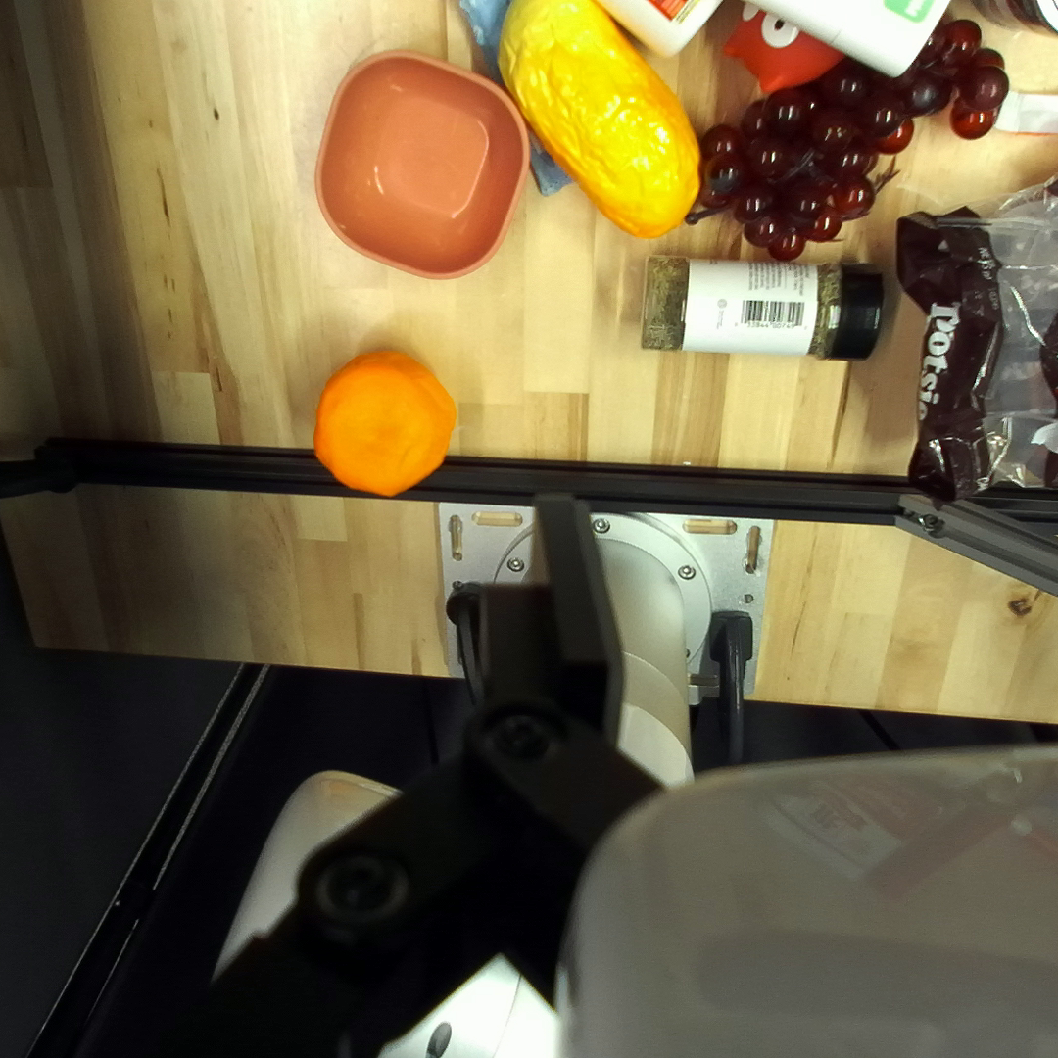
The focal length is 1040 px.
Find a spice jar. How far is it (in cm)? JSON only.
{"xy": [726, 307], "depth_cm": 47.3}
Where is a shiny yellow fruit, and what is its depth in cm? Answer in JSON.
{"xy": [602, 108], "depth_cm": 43.7}
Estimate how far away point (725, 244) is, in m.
0.499
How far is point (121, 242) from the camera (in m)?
0.555
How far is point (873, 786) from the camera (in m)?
0.076
